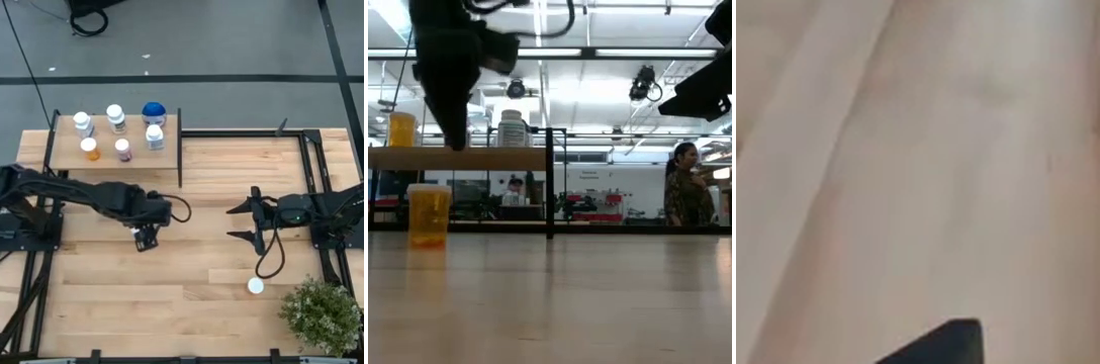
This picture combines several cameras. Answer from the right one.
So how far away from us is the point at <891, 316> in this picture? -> ~334 millimeters
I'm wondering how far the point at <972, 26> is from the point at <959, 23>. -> ~9 millimeters
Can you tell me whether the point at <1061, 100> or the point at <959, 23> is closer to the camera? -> the point at <1061, 100>
